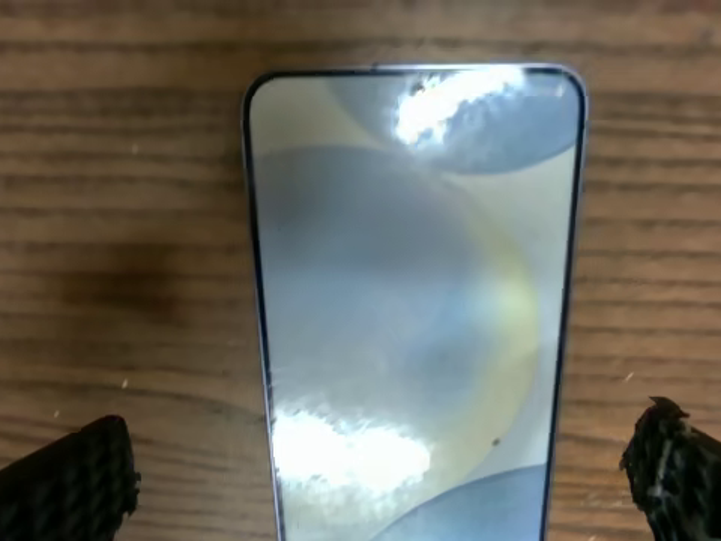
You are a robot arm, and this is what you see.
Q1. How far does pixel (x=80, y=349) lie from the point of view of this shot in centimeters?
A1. 12.1

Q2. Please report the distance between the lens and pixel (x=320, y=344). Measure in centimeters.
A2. 12.3

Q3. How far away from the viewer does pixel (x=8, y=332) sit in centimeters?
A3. 11.9

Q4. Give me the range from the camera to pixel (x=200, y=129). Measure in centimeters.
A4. 11.0

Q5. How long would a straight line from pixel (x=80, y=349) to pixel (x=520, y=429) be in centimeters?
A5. 11.5

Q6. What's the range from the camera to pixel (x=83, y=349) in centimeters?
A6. 12.2

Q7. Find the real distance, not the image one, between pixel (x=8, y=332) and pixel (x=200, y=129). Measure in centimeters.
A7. 6.9

